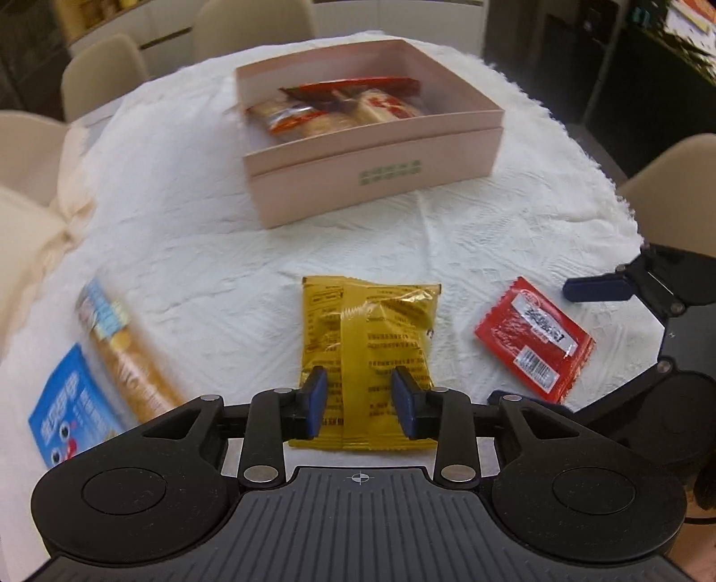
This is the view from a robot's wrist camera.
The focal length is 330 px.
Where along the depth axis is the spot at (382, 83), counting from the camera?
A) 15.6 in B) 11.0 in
B)
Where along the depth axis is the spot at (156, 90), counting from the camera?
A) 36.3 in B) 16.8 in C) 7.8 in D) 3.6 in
B)
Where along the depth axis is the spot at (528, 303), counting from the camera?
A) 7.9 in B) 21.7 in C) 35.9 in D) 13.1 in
A)
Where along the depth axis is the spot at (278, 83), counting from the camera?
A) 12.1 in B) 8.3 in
A)
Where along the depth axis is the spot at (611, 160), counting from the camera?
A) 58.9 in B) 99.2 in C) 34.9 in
A)
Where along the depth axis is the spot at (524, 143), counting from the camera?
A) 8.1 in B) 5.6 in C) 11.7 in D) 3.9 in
C)
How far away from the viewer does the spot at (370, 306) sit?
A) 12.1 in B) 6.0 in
B)
